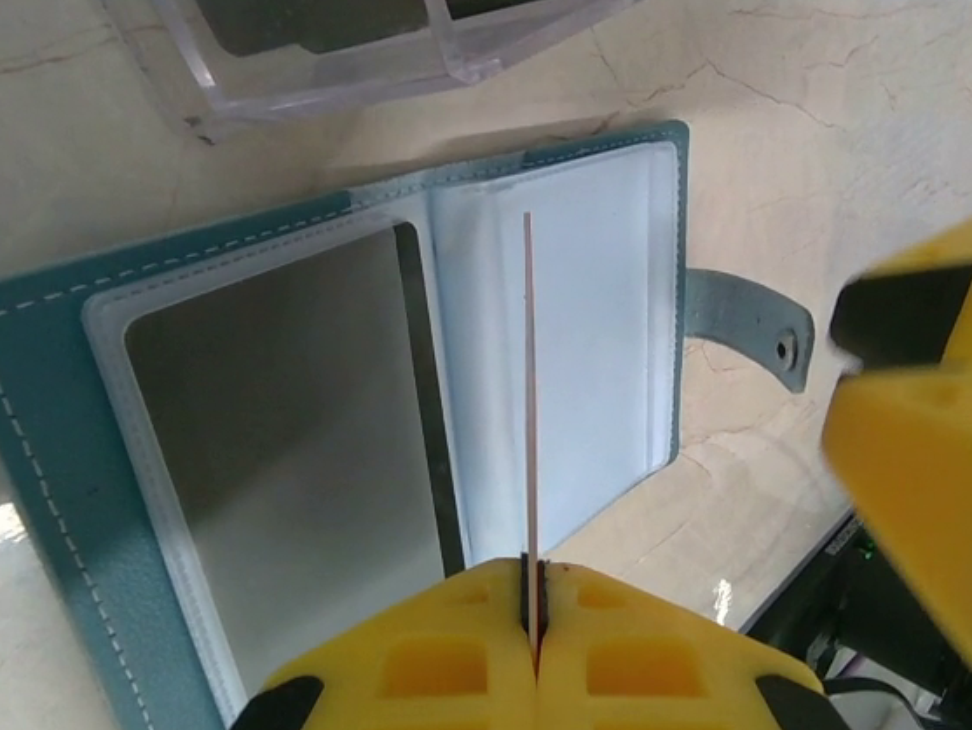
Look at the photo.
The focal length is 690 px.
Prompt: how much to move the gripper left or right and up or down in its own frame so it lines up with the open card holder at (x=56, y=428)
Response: 6.3cm left, 2.3cm up

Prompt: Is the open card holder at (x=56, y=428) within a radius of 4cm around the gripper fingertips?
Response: Nope

